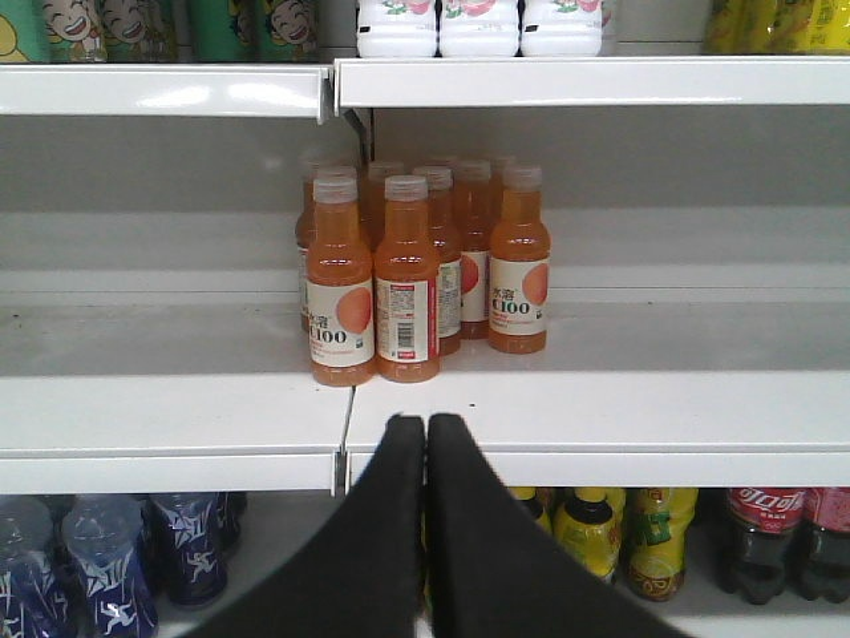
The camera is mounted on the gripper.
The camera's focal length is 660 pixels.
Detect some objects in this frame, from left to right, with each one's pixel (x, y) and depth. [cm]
green can: [75, 31], 53.1 cm
green can: [125, 21], 59.9 cm
green can: [222, 29], 69.9 cm
green can: [286, 31], 67.8 cm
orange juice bottle: [339, 262], 60.6 cm
orange juice bottle: [379, 172], 71.9 cm
orange juice bottle: [407, 263], 61.2 cm
orange juice bottle: [444, 234], 65.7 cm
orange juice bottle: [472, 197], 70.8 cm
orange juice bottle: [521, 245], 67.7 cm
yellow bottle: [586, 528], 64.9 cm
yellow can: [660, 519], 73.0 cm
cola bottle: [763, 521], 72.5 cm
cola bottle: [822, 554], 74.1 cm

